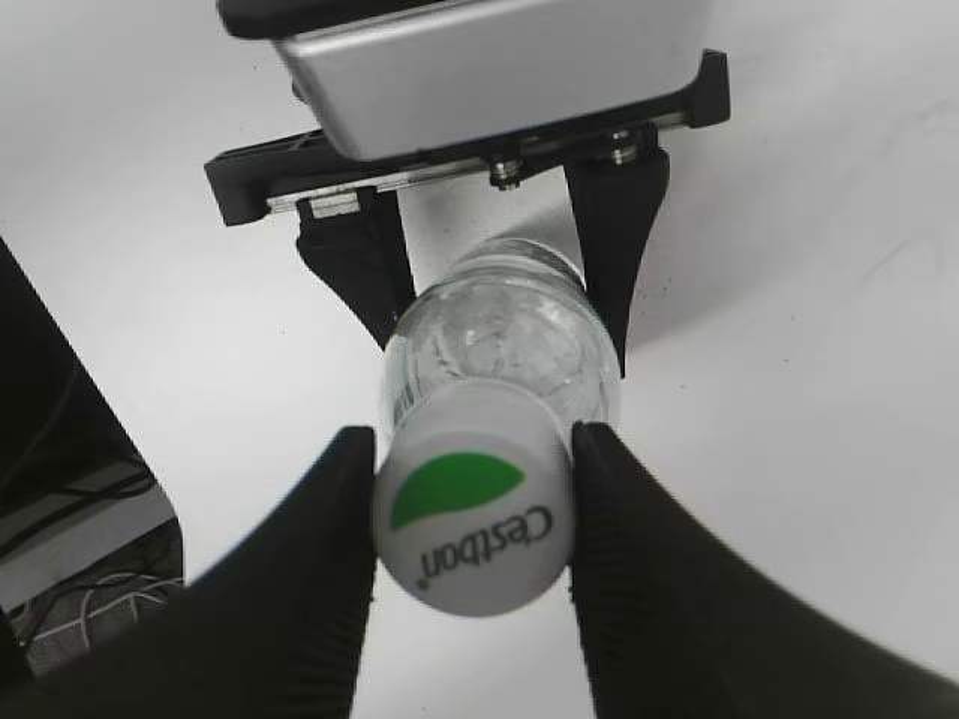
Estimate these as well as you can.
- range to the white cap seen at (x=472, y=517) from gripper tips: 2.1cm
